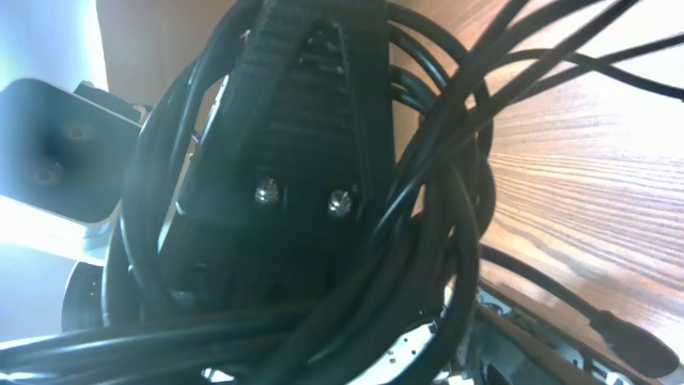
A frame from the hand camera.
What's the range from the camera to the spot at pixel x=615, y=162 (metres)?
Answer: The camera is 0.384 m from the spot at pixel x=615, y=162.
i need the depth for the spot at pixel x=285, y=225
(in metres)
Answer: Approximately 0.094 m.
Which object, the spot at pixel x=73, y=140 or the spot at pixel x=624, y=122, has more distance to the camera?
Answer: The spot at pixel x=624, y=122 lies farther out.
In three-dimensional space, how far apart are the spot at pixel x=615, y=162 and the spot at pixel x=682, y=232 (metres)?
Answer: They're about 0.093 m apart.
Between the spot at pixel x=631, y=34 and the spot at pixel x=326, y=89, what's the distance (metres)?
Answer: My estimate is 0.445 m.
